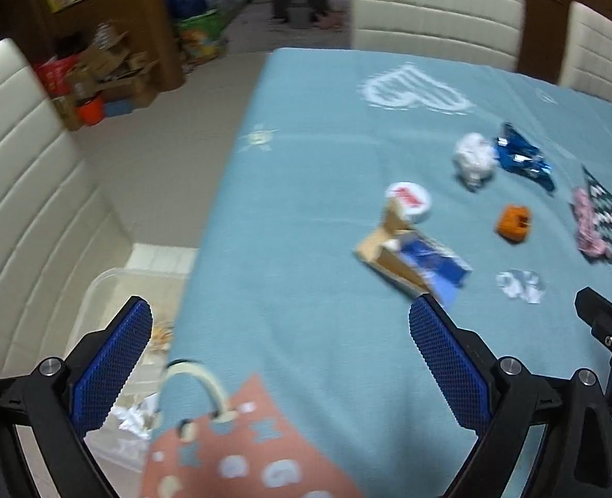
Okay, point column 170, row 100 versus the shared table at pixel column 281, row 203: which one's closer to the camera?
The shared table at pixel column 281, row 203.

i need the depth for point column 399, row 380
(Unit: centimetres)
~19.2 centimetres.

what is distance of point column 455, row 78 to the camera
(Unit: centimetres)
~41.8 centimetres.

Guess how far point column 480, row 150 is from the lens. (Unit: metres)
~0.273 metres.

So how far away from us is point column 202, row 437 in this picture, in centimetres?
~17.1 centimetres.

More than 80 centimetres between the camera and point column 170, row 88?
Yes.

